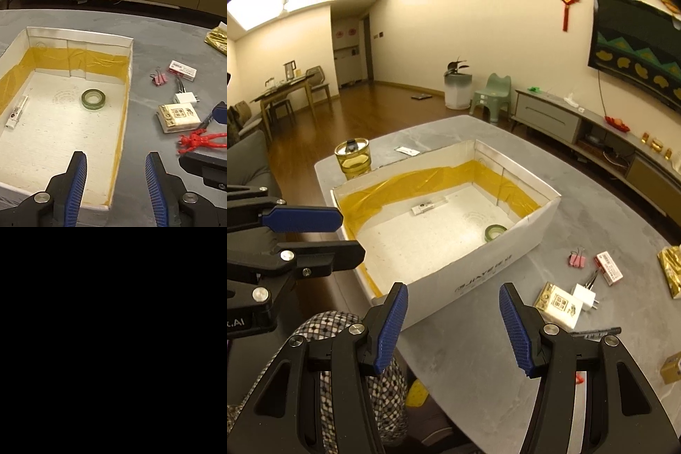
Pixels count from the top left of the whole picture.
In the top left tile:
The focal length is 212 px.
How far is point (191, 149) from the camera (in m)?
0.368
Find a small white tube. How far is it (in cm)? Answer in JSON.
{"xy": [16, 112], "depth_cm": 38.2}
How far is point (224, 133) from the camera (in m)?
0.382
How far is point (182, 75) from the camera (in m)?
0.507
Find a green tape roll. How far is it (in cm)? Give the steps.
Pixel: (94, 99)
Opposite edges: (80, 99), (105, 99)
Span in pixels = 105 - 80 = 25 px
True span ≈ 5.0 cm
Depth = focal length · true span / span in pixels = 212 · 5.0 / 25 = 42.4 cm
